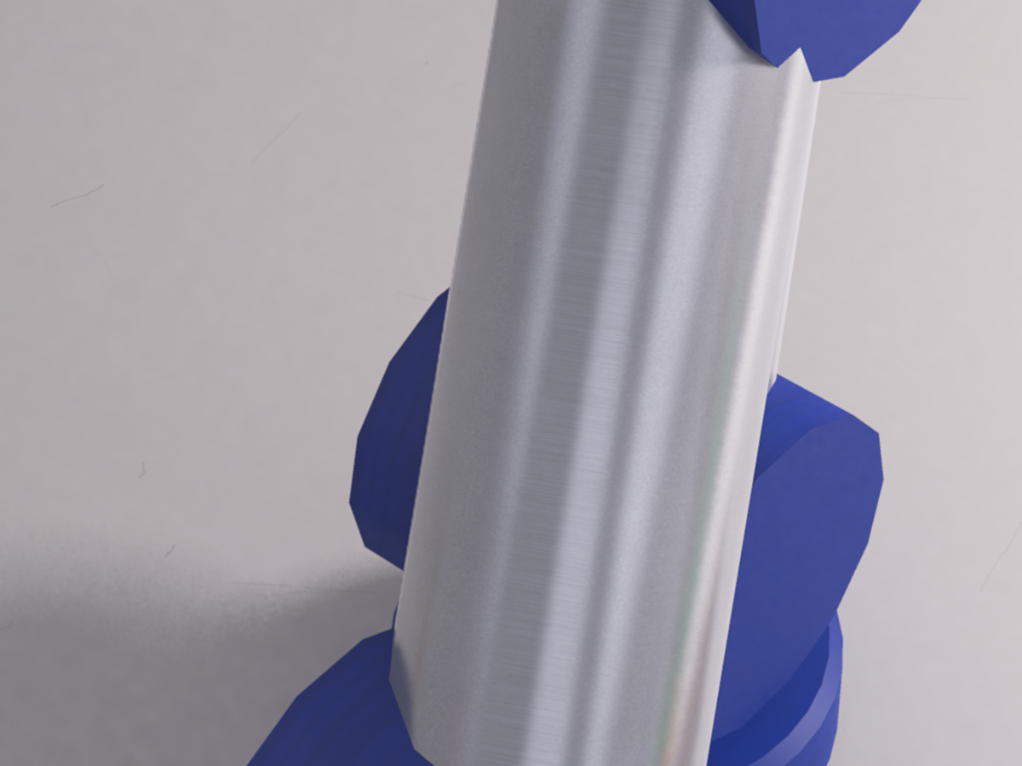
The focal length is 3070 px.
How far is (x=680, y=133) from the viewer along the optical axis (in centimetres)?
65.7

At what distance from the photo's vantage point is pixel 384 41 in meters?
1.11

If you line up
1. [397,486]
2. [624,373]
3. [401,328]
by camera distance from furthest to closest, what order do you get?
[401,328], [397,486], [624,373]

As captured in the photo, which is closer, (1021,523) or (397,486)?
(397,486)

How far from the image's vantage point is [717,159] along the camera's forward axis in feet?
2.16

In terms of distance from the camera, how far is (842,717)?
34.71 inches

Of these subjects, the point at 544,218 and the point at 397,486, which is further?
the point at 397,486

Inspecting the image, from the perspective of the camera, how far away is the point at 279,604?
0.92 metres

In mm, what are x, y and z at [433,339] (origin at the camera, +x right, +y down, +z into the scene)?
(-20, -11, 802)

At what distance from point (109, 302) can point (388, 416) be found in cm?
23.7

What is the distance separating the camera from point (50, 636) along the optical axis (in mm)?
910

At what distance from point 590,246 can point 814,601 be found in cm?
19.9

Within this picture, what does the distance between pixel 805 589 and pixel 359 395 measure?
0.705ft

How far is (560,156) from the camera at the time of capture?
0.66 metres

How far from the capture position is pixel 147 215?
1.05 m

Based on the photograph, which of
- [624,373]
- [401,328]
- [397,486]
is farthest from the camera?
[401,328]

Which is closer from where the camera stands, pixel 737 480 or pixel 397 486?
pixel 737 480

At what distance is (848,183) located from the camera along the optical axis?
1051mm

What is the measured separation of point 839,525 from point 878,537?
0.12 metres

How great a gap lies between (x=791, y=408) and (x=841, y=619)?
147mm

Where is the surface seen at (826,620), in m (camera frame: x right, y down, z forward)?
(0.086, 0.065, 0.836)

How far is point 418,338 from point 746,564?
0.346 ft

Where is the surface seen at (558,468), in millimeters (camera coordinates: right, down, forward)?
(10, 18, 657)
